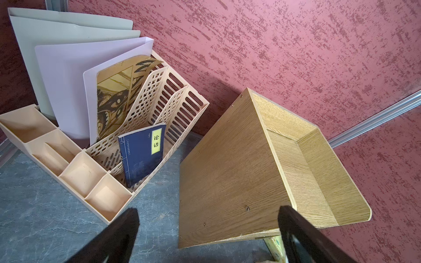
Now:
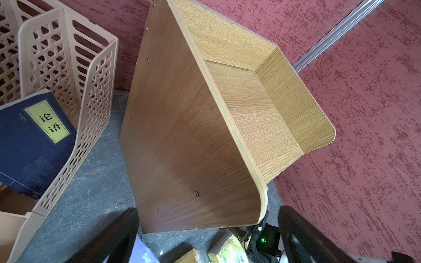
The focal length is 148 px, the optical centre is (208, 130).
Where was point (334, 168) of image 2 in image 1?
[381, 258]
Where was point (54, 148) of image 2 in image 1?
[150, 157]
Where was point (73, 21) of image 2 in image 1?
[189, 91]
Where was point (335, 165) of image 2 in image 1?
[383, 255]
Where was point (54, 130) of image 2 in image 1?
[155, 146]
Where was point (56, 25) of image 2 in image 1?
[181, 93]
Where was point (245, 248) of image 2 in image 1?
out of view
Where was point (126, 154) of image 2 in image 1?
[184, 176]
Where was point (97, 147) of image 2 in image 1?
[165, 165]
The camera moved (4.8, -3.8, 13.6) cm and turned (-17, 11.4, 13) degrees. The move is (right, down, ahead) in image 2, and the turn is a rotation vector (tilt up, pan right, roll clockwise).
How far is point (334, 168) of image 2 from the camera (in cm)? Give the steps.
Match in image 1: (381, 258)
Lens distortion: small, but non-square pixels can throw off triangulation
Depth by eye ≈ 62.6 cm
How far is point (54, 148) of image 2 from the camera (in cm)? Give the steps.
Match in image 1: (150, 157)
Lens distortion: small
Corrected for the turn = (150, 157) rotated by (17, -11.4, -13) degrees = (118, 130)
Disparity in x = 118 - 54 = 64 px
Pixels from centre = 118 - 208 = -90 px
Depth = (focal length * move right - pixels from centre * move ahead) / disparity = (148 * 4.8 - (-90) * 13.6) / 64 = (710.4 - (-1224)) / 64 = 1934.4 / 64 = 30.2 cm
